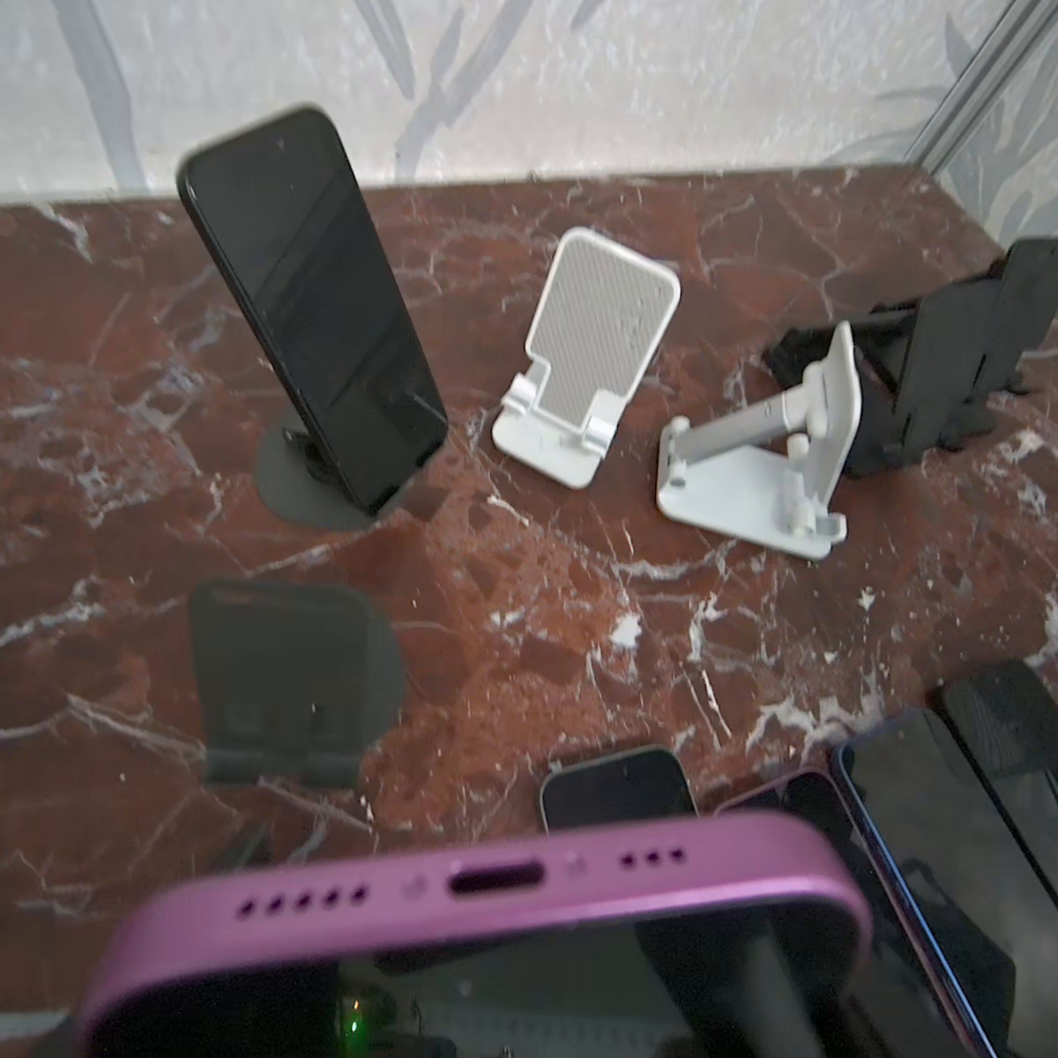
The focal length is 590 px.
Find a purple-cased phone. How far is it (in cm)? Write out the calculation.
Pixel: (309, 912)
Endpoints: (103, 956), (856, 887)
Apparent span = √((856 − 103)² + (956 − 887)²) = 756 px
Physical span ≈ 6.5 cm
Depth = focal length × physical span ÷ apparent span = 590 × 6.5 ÷ 756 = 5.1 cm
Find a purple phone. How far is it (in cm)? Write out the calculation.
Pixel: (204, 986)
Endpoints: (86, 993), (869, 918)
Apparent span = √((869 − 86)² + (993 − 918)²) = 787 px
Physical span ≈ 6.7 cm
Depth = focal length × physical span ÷ apparent span = 590 × 6.7 ÷ 787 = 5.0 cm
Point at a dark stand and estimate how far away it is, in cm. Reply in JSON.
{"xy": [944, 343], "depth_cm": 35.2}
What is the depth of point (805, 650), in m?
0.331
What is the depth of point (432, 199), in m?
0.463
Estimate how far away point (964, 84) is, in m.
0.627
